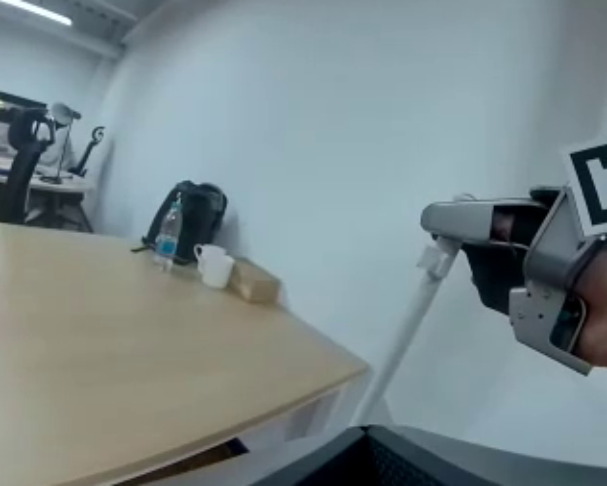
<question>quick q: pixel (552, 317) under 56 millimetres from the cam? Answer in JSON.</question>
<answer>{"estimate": false}</answer>
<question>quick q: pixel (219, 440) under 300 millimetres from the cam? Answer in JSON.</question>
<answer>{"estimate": false}</answer>
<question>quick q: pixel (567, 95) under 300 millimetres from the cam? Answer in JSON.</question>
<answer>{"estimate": false}</answer>
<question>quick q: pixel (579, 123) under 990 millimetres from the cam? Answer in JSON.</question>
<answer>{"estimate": true}</answer>
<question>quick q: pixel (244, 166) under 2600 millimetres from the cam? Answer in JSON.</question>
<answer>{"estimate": true}</answer>
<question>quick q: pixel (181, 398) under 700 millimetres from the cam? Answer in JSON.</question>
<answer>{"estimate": true}</answer>
